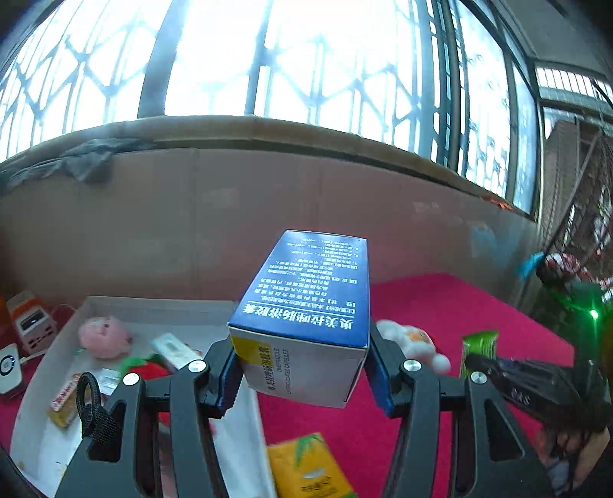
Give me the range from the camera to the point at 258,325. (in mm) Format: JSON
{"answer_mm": 82}
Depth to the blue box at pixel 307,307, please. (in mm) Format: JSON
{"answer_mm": 91}
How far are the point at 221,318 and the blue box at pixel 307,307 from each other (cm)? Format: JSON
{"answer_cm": 26.3}
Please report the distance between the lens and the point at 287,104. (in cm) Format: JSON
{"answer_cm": 50.9}
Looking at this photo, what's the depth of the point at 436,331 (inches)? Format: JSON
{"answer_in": 13.6}
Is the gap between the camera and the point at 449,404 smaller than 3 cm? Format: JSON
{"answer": false}
